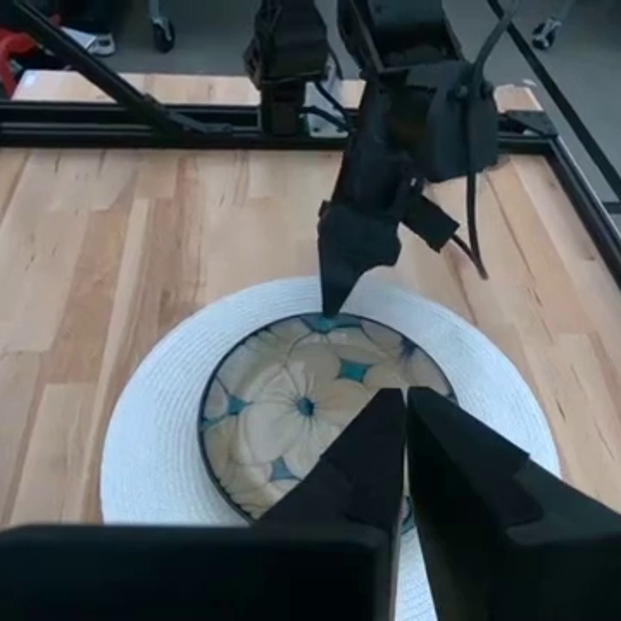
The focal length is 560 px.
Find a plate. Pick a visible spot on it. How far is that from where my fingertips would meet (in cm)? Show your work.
Where the fingertips would meet: at (401, 409), depth ≈ 10.9 cm
Plate: at (301, 376), depth ≈ 49.4 cm
Ahead = object depth − fingertip depth = 49.4 − 10.9 = 38.5 cm
Right of the fingertips ≈ -5.2 cm
Down from the fingertips ≈ 3.7 cm
Total distance = √(ahead² + right² + down²) = √(38.5² + (-5.2)² + 3.7²) = 39.0 cm
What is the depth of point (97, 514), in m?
0.414
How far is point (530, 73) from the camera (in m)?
2.683
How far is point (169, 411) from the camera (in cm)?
47.1
